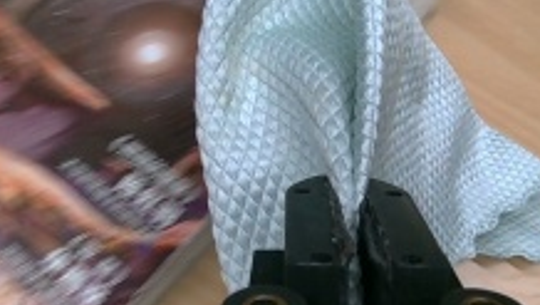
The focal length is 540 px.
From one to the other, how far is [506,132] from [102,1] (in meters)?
0.168

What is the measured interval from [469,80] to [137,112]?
0.435 feet

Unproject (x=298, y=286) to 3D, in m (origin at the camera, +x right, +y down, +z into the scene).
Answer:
(0.004, 0.019, 0.076)

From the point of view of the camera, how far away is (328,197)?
0.311 ft

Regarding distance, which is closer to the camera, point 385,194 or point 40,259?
point 385,194

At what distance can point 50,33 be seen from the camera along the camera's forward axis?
8.45 inches

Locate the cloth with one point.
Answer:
(296, 70)

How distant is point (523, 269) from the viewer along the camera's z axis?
18.6cm

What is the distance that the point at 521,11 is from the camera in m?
0.239

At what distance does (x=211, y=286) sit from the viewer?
180 millimetres

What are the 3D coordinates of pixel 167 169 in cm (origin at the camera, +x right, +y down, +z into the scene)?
(-3.4, 0.6, 18.5)

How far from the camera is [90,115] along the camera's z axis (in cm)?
19.8

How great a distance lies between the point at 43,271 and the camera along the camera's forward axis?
0.569ft

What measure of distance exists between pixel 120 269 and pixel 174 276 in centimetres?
1.8

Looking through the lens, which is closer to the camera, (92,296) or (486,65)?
(92,296)

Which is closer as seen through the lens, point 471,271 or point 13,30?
point 471,271

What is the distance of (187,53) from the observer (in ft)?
0.683

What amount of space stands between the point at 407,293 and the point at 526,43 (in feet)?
0.638
